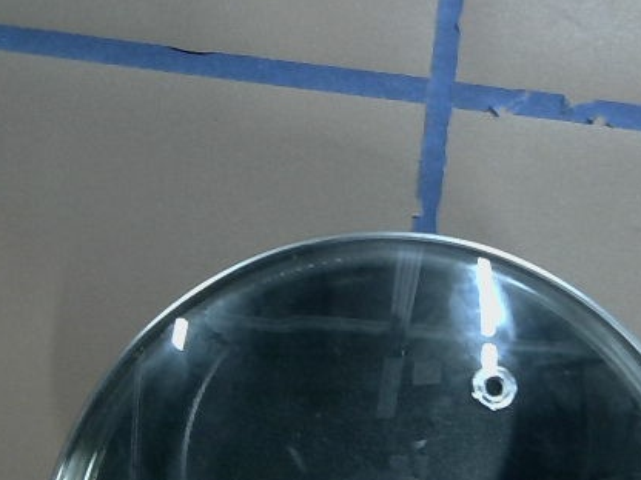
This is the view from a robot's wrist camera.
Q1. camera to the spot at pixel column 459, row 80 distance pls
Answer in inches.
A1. ~10.7 in

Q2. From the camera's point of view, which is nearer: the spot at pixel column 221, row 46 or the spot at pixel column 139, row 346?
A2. the spot at pixel column 139, row 346

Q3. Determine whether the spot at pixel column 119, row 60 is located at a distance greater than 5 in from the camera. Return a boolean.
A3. true

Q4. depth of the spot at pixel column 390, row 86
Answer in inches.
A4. ~10.8 in

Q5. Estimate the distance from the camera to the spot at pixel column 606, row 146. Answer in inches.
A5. ~10.5 in

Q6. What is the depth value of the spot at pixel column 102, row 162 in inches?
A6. ~11.1 in

